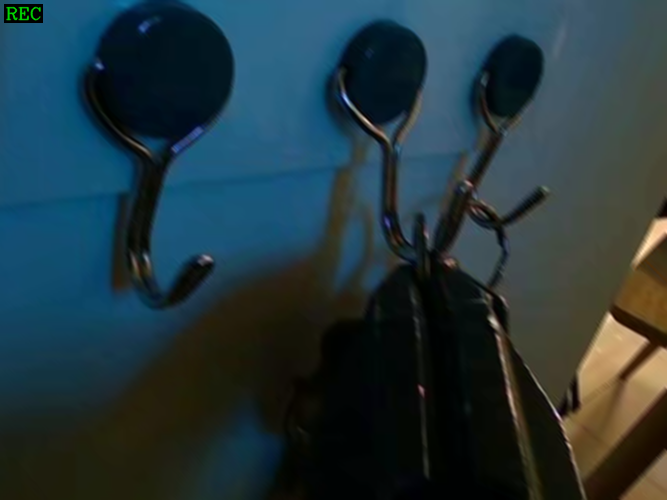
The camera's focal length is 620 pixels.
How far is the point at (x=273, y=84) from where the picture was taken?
10.1 cm

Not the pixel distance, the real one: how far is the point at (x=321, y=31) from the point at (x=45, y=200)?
5.0 cm

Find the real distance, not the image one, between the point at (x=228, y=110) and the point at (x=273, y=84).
0.9 cm

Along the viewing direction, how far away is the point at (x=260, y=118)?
10.3 cm

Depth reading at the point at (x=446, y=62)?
12.8 cm

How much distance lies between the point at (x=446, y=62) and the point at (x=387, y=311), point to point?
6.6 cm

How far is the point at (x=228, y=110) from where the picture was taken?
9.7 cm

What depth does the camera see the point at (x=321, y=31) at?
10.2 cm

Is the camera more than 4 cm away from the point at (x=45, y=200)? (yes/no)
yes

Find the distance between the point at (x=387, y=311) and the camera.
8.7 cm

